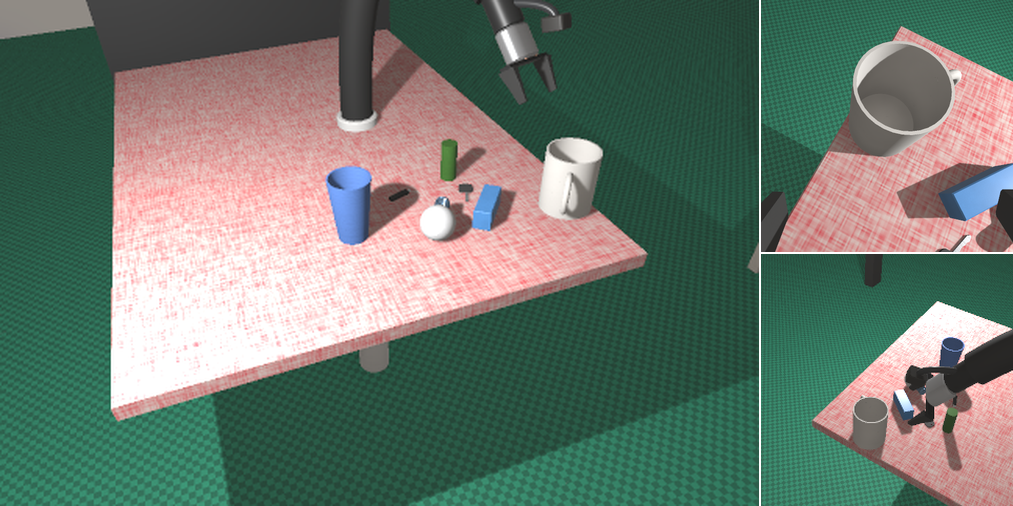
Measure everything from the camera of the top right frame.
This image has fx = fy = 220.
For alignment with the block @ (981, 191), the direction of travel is right.
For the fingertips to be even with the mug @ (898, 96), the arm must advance 20.4 cm.
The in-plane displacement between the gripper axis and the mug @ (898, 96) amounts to 3.1 cm to the right and 0.2 cm up.
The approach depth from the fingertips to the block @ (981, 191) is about 11.6 cm.
